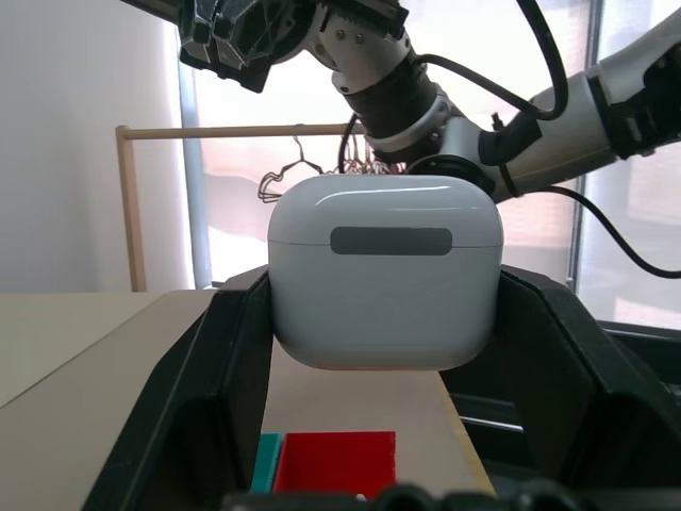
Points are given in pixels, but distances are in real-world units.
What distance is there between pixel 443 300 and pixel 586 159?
0.847 ft

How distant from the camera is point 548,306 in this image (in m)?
0.075

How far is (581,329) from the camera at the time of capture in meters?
0.067

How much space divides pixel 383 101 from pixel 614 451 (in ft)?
0.860

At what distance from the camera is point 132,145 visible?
93.9cm

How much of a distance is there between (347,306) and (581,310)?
0.045 metres

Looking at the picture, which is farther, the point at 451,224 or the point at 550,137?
the point at 550,137

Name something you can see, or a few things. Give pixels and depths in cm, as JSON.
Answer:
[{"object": "case", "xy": [384, 275], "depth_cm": 8.8}]

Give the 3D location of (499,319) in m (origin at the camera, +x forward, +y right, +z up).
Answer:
(0.092, 0.036, -0.014)

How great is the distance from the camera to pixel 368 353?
92mm

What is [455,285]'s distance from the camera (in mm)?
87

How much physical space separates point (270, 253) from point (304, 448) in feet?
0.692

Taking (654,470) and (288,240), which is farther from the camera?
(288,240)

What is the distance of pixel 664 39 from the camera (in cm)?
24.0

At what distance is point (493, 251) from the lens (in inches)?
3.40

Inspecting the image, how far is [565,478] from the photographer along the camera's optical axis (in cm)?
6.8

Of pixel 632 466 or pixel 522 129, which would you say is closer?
pixel 632 466

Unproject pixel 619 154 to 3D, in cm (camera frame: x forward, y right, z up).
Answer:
(27.5, 19.1, 7.1)
